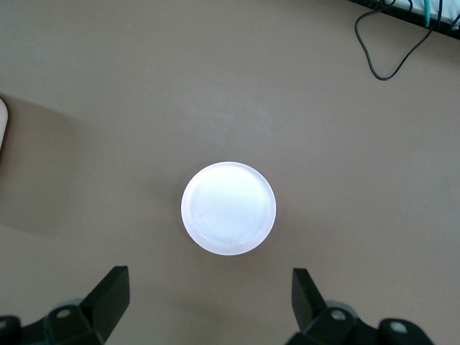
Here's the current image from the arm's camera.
distance camera the plate at column 228, row 205
Options: 1130 mm | 557 mm
557 mm
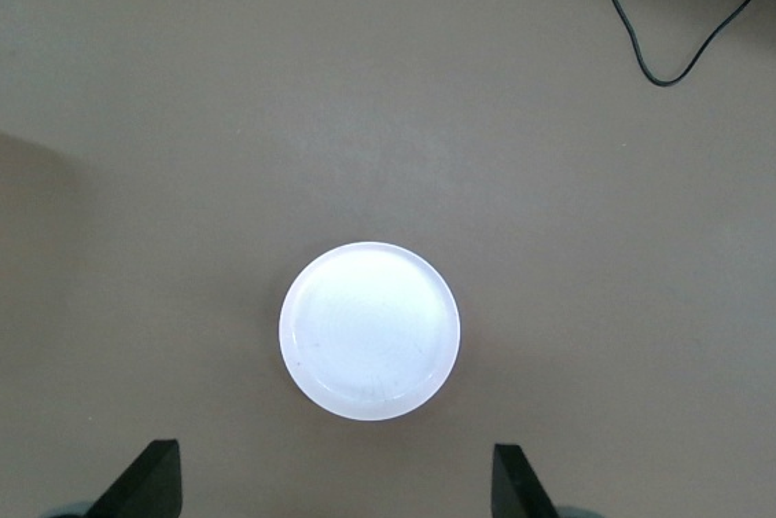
distance camera the plate at column 368, row 322
Options: 135 mm | 216 mm | 347 mm | 558 mm
558 mm
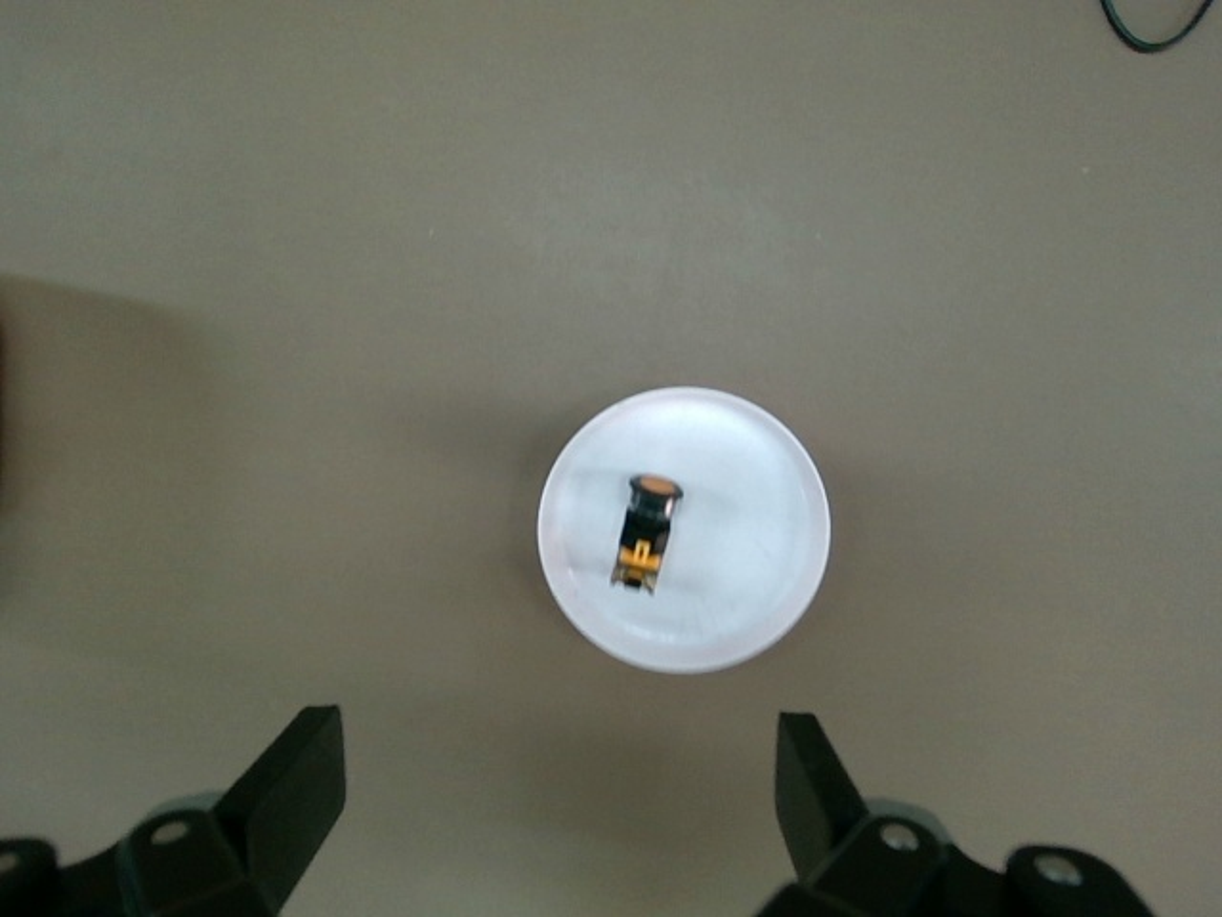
distance camera the plate at column 745, row 562
Options: 57 mm | 117 mm | 238 mm | 484 mm
484 mm
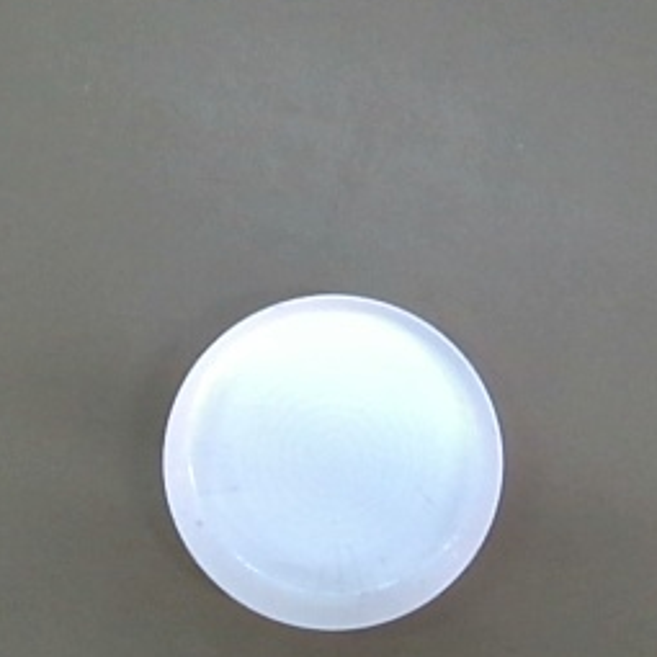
distance camera the plate at column 331, row 447
Options: 558 mm | 873 mm
558 mm
